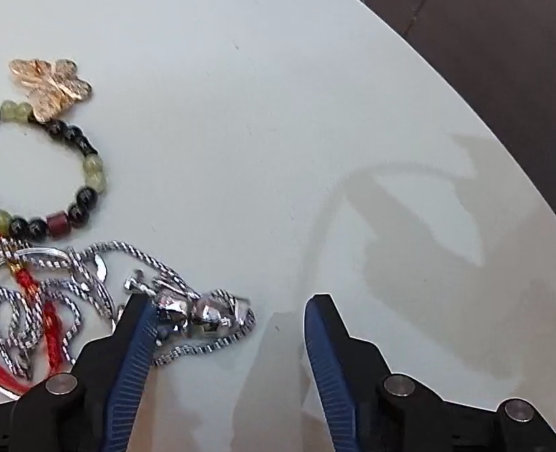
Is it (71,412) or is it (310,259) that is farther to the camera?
(310,259)

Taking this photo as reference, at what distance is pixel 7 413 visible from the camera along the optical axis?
0.212 feet

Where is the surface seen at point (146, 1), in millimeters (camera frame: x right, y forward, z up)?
(-67, 191, 119)

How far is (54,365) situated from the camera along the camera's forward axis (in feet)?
0.354

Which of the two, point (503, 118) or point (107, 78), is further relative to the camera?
point (503, 118)

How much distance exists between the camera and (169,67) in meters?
0.174

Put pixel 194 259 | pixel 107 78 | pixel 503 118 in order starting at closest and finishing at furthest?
pixel 194 259, pixel 107 78, pixel 503 118

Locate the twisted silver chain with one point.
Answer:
[62,302]

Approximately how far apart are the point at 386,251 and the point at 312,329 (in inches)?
2.33

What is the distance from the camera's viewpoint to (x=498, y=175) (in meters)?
0.195

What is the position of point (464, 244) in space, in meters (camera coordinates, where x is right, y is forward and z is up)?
(0.082, 0.171, -0.009)

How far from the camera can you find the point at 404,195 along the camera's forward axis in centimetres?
17.4

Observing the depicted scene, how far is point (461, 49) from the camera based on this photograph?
0.527 meters

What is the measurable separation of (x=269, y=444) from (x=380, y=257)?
79 millimetres

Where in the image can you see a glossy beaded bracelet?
(24,176)

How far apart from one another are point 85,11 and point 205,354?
0.175 meters

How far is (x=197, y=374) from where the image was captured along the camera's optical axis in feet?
0.398

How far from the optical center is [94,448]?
0.202 feet

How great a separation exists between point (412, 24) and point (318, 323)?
0.605 metres
